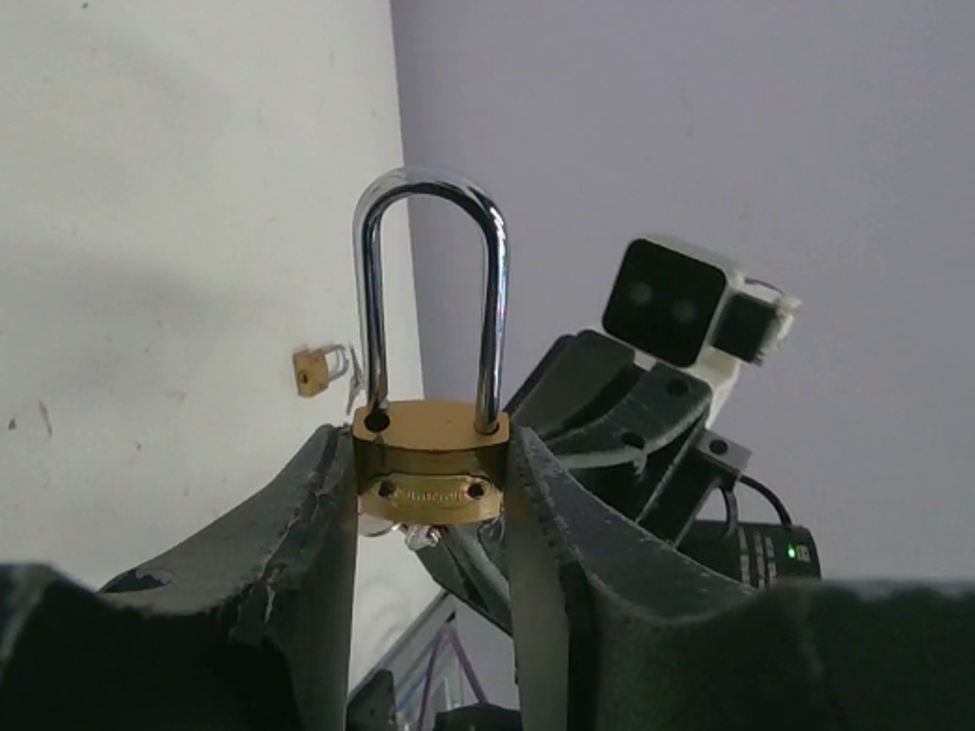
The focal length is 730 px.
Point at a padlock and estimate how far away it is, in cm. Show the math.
Pixel: (431, 459)
Endpoints: (430, 172), (430, 524)
Size in pixels = 524 − 172 = 352 px
True size ≈ 6.5 cm
Depth = focal length × true size / size in pixels = 730 × 6.5 / 352 = 13.5 cm
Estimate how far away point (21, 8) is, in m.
0.302
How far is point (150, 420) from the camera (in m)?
0.358
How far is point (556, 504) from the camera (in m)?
0.101
